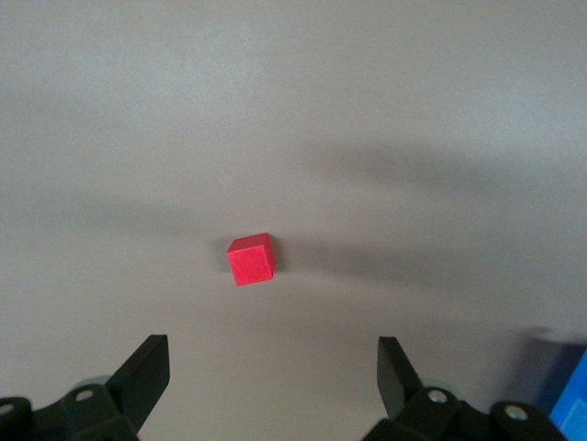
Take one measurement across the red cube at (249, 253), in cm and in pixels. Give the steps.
Real size ≈ 4.2 cm
Endpoints: (246, 237), (256, 282)
Size in pixels = √((256 − 246)² + (282 − 237)²) = 46 px
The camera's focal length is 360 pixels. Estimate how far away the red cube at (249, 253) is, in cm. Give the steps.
Distance from the camera = focal length × real size ÷ size in pixels = 360 × 4.2 ÷ 46 = 32.9 cm
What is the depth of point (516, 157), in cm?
30.9
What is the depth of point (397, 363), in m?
0.13
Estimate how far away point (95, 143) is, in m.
0.33
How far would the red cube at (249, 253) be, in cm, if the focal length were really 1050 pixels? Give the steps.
Distance from the camera = focal length × real size ÷ size in pixels = 1050 × 4.2 ÷ 46 = 95.9 cm
